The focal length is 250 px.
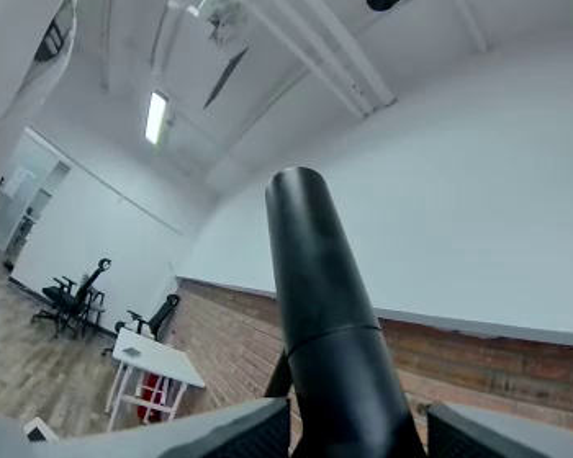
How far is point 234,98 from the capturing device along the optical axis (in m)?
2.94

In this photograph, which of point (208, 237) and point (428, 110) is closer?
point (428, 110)

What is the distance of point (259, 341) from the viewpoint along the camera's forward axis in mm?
1239

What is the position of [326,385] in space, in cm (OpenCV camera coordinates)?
(1.3, 6.0, 8.3)

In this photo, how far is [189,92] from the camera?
9.433ft

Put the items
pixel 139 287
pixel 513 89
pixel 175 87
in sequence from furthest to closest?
pixel 139 287 → pixel 175 87 → pixel 513 89

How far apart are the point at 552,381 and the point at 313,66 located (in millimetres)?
1937

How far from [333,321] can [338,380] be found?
2.4cm

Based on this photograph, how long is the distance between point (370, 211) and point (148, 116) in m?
3.56

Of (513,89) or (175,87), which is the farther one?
(175,87)

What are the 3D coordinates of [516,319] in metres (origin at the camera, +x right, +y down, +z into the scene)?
(0.436, 0.159, 0.322)

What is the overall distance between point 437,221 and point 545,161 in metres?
0.36

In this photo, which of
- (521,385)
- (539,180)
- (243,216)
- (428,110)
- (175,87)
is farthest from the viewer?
(175,87)

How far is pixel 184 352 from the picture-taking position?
2.09 metres

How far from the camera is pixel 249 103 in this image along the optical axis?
2.92m

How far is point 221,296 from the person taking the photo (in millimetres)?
2106

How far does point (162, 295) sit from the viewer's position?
4.24 metres

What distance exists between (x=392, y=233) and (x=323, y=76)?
1.31m

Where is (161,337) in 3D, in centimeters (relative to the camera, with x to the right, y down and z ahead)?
(-183.4, 143.3, 326.6)

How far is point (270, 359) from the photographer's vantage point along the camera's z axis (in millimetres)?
1067

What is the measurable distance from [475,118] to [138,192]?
4935 millimetres

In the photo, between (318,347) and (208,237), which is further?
(208,237)

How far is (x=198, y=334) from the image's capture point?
205.0cm
